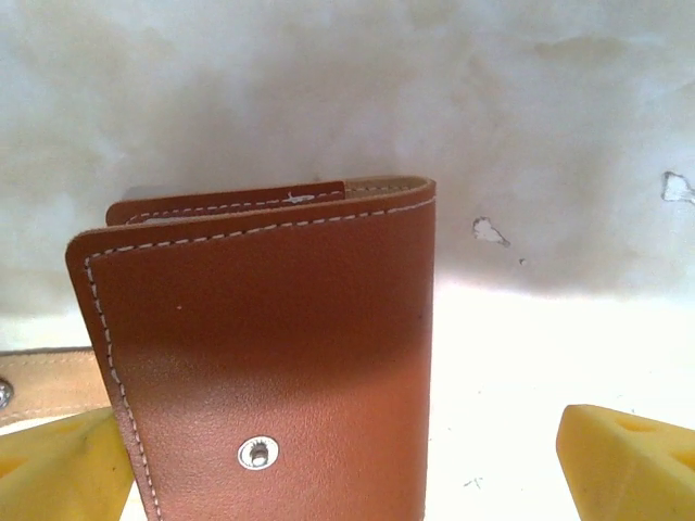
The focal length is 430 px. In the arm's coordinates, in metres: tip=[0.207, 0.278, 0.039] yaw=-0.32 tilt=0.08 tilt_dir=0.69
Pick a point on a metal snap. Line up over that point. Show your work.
Metal snap: pixel (258, 450)
Where the gripper would land: (350, 426)
Error right in the image ~ -0.019 m
Error up in the image ~ -0.003 m
Image right, in the arm's axes = (cos(yaw), sin(yaw)) = (cos(-0.32), sin(-0.32)) = (0.949, -0.315)
Image up, in the arm's axes = (-sin(yaw), cos(yaw)) = (0.315, 0.949)
Move = error right * image right + error up * image up = -0.019 * (0.949, -0.315) + (-0.003) * (0.315, 0.949) = (-0.019, 0.003) m
Goal = tip + move = (0.207, 0.278) + (-0.019, 0.003) = (0.188, 0.281) m
Length of the move = sqrt((-0.019)**2 + 0.003**2) = 0.019 m
Lined up already (within 0.02 m)? 0.019 < 0.02, so yes
